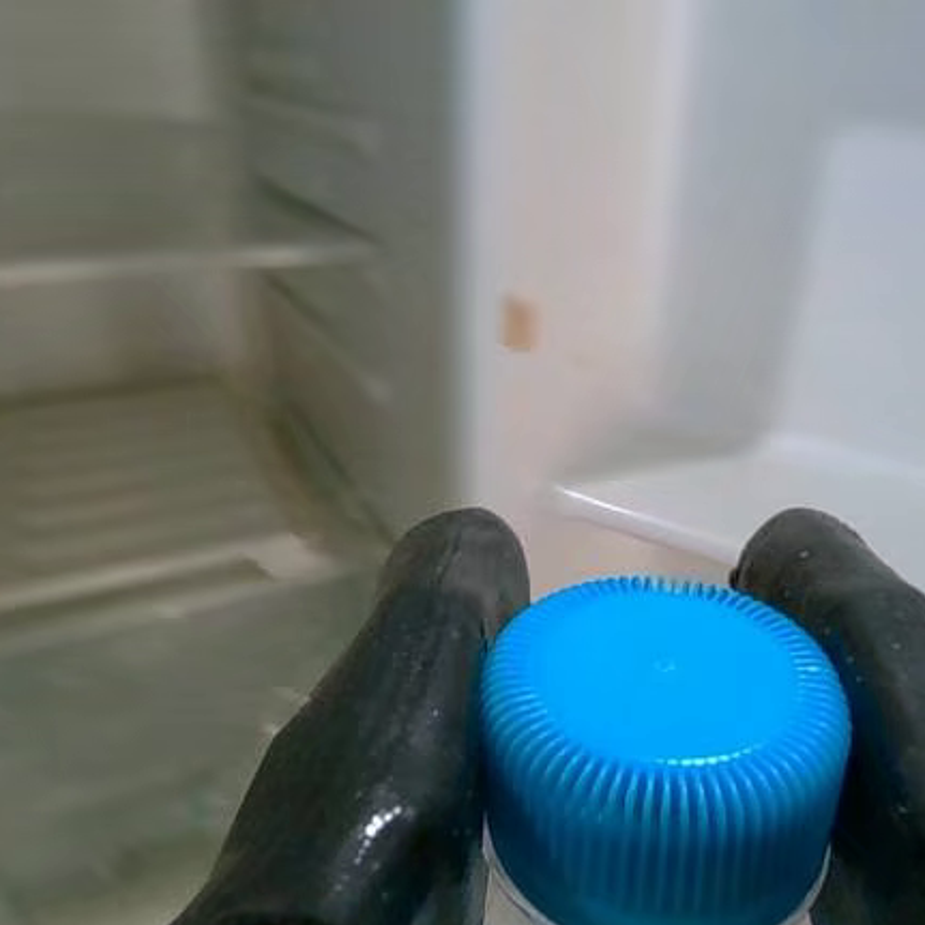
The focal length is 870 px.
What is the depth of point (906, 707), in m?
0.065
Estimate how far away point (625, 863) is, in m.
0.062
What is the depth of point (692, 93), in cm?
27.6
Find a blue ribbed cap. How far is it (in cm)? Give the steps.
Position in the image: (666, 724)
Edges: (488, 767), (842, 767)
Apparent size = 842 - 488 = 354 px
Physical size ≈ 2.7 cm
Depth = focal length × physical size / apparent size = 870 × 2.7 / 354 = 6.6 cm
